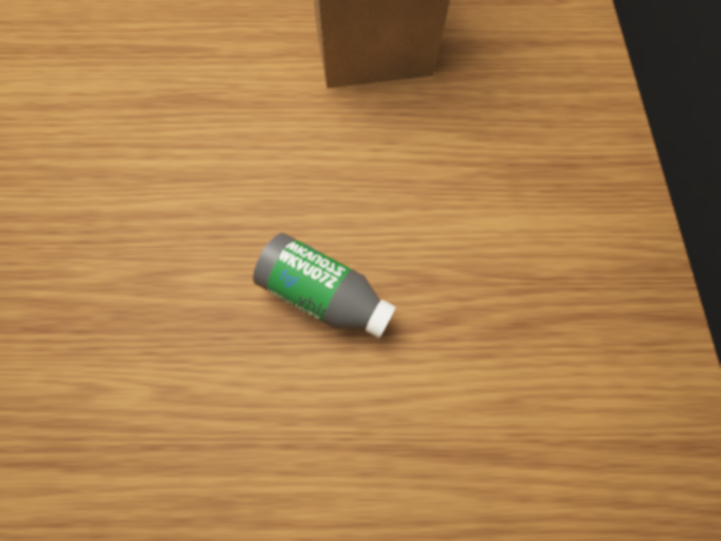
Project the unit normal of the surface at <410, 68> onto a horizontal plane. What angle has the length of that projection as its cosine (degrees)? 0
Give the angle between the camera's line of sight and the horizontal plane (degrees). 71
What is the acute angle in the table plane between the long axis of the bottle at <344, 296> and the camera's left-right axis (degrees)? 29
